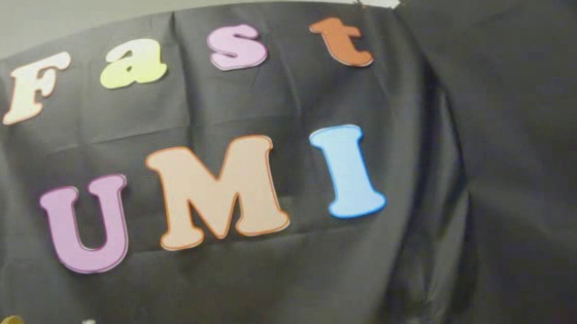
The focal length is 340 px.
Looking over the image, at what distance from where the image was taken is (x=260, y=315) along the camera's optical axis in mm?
841

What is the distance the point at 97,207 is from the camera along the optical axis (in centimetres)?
89.4

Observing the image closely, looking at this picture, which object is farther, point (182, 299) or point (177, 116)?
point (177, 116)

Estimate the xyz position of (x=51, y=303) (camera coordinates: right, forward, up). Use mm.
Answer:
(-703, 736, -461)

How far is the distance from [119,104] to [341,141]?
73.5 cm

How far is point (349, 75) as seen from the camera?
118.0 cm

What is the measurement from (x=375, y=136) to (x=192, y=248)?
2.283 feet

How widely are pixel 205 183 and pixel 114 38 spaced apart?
0.804 meters

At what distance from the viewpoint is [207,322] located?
2.678 ft

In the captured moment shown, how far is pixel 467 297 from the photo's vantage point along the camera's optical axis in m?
0.849

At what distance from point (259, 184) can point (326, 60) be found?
0.603m

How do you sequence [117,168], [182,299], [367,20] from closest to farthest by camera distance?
1. [182,299]
2. [117,168]
3. [367,20]

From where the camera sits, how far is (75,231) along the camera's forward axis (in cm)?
85.2

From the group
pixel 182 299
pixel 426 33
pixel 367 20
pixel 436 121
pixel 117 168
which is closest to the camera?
pixel 182 299

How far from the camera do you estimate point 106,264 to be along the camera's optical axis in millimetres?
832

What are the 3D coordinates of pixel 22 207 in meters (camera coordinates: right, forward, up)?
(-0.843, 0.832, -0.117)

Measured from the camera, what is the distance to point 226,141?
1028 mm

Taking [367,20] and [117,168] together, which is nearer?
[117,168]

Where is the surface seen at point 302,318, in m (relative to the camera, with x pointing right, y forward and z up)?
(0.057, 0.835, -0.482)

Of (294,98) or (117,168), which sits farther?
(294,98)

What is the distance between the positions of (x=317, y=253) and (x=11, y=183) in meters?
1.025

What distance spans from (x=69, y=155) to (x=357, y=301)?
102.4cm

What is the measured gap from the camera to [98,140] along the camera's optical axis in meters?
0.974
